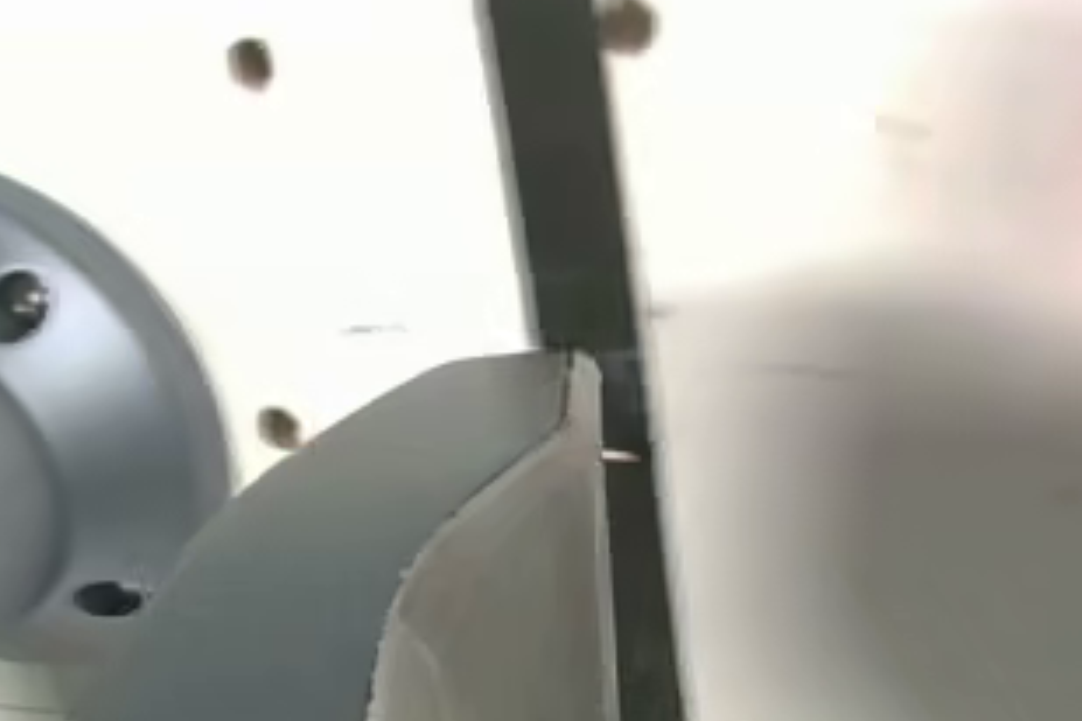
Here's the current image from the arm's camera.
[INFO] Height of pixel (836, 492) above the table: 0.0 cm
